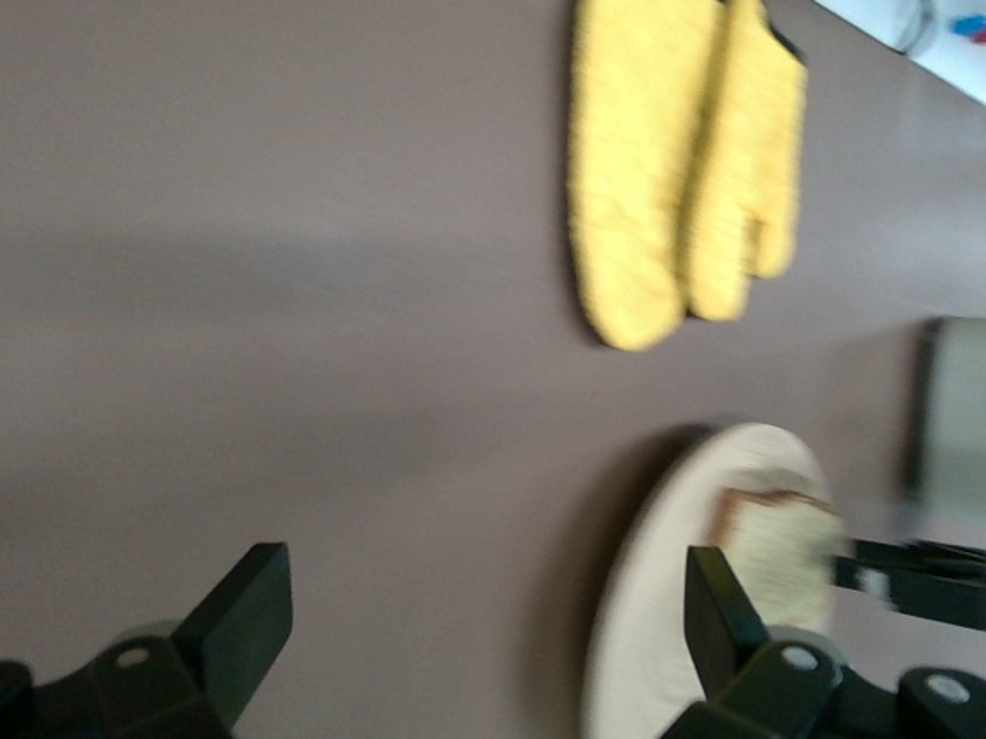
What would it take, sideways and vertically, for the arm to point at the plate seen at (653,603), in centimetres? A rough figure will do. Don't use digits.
nine centimetres right, fourteen centimetres down
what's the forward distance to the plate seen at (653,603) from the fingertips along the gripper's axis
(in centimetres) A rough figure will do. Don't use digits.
twenty-seven centimetres
